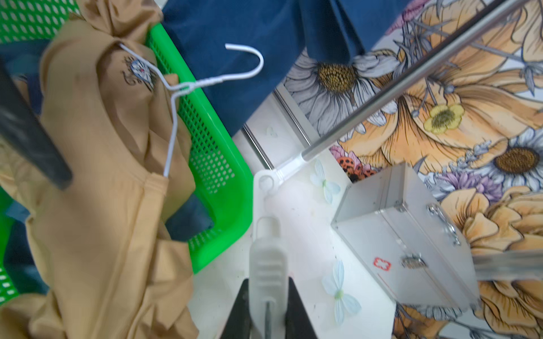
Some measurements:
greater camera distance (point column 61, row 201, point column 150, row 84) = point column 150, row 84
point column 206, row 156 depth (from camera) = 28.6 centimeters
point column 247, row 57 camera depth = 25.5 centimeters
